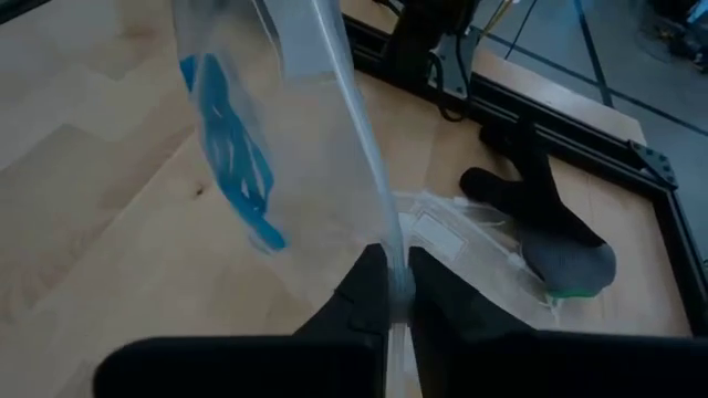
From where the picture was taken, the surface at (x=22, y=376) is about 19.6 cm away.
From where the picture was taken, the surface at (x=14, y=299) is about 21.4 cm away.
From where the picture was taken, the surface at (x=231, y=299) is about 24.9 cm away.
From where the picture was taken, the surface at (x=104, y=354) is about 21.1 cm away.
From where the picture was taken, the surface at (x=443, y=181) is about 37.1 cm away.
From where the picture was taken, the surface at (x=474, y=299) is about 7.0 cm away.
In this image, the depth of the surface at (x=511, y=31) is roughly 249.3 cm.
